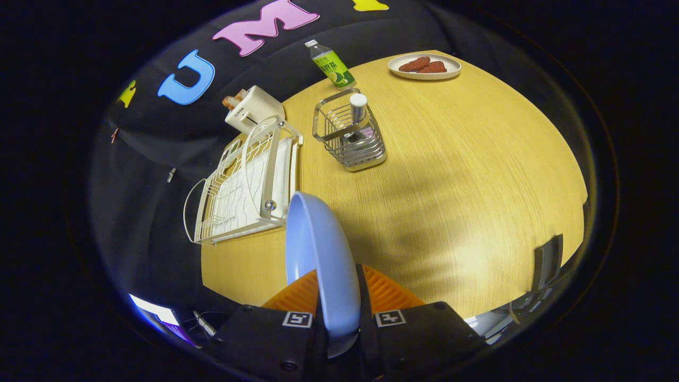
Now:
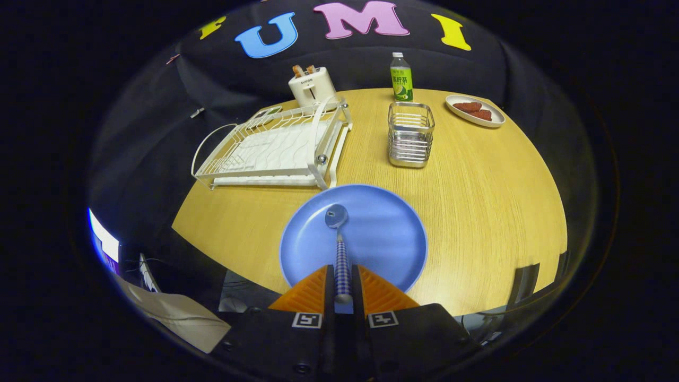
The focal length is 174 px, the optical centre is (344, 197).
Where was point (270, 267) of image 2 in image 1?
hidden
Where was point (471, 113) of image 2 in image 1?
[421, 70]
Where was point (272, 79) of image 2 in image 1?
[218, 116]
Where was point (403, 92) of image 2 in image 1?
[340, 77]
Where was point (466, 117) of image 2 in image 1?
[417, 77]
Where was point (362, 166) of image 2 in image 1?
[322, 183]
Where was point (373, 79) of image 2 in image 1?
[310, 74]
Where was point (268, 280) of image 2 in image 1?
hidden
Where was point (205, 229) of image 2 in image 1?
[226, 281]
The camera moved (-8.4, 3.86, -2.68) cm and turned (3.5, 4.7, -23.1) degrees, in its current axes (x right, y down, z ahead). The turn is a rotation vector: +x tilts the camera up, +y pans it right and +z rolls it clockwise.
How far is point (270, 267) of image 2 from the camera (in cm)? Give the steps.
Same point in image 1: hidden, so can't triangulate
Estimated depth ≈ 23.6 cm
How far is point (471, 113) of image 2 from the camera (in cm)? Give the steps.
Same point in image 1: (421, 70)
Lens distortion: too large to triangulate
Estimated depth ≈ 32.9 cm
